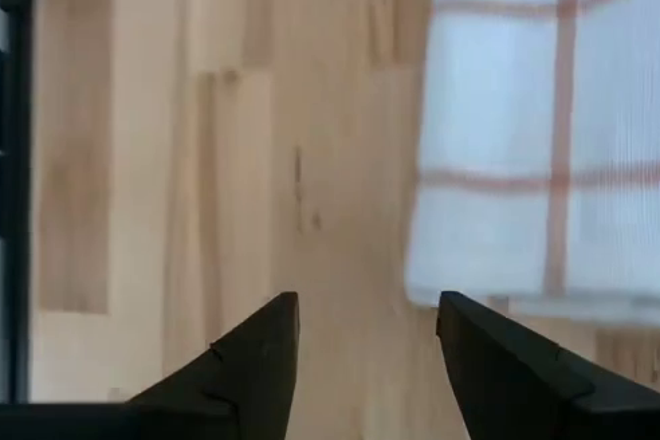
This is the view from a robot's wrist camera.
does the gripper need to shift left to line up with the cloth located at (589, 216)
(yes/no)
no
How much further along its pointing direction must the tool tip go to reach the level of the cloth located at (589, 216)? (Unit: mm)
65 mm
